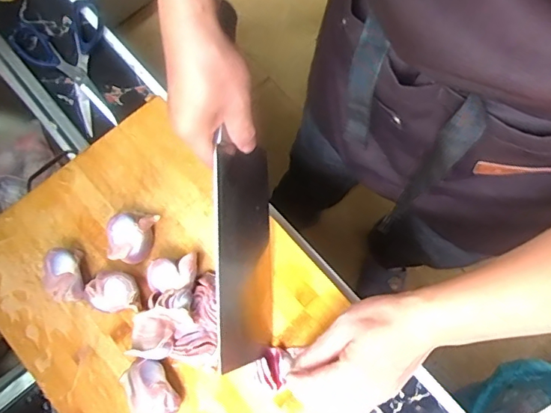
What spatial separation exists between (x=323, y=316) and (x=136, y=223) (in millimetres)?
204

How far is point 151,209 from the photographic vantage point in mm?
502

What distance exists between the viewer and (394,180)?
1.812ft

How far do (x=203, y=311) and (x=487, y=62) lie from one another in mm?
323

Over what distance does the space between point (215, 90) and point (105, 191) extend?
0.673ft

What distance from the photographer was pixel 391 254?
3.677 ft

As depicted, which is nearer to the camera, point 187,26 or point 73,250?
point 187,26

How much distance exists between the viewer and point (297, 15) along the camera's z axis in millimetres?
1477

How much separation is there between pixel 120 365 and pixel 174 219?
0.149m

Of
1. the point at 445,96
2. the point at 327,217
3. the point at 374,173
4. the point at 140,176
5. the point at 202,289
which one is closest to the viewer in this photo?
the point at 445,96

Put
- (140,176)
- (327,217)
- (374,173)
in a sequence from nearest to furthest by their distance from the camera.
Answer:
(140,176)
(374,173)
(327,217)

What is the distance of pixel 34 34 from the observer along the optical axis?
601 mm

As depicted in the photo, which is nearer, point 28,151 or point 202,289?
point 202,289

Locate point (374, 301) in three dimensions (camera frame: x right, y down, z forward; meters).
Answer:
(0.083, 0.079, 0.403)

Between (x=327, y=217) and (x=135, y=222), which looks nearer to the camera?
(x=135, y=222)

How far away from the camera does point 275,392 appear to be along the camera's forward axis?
1.467ft

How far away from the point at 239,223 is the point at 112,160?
17.8 cm

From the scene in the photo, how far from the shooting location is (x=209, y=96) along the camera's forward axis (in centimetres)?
36.8

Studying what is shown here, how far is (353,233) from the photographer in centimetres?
117.0

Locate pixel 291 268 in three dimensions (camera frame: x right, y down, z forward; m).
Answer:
(0.016, 0.061, 0.478)

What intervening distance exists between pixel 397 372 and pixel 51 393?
1.025 ft

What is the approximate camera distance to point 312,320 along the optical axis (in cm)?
47.3

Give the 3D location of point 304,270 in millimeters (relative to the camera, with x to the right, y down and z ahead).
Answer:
(28, 63, 475)
